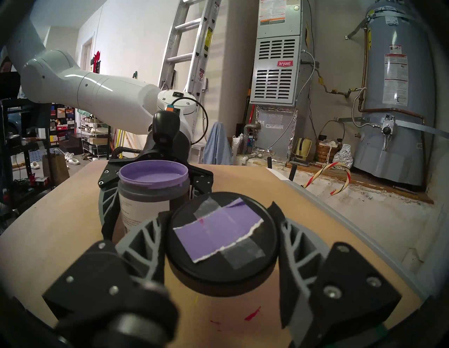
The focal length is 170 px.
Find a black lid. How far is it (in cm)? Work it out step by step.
Position in the image: (222, 243)
Opposite edges: (166, 244), (278, 244)
Size in pixels = 278 - 166 = 112 px
Actual size ≈ 6.1 cm
Distance = focal length × actual size / size in pixels = 170 × 6.1 / 112 = 9.3 cm
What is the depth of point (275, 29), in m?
1.130
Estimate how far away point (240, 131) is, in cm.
182.0
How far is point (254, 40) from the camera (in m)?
1.669
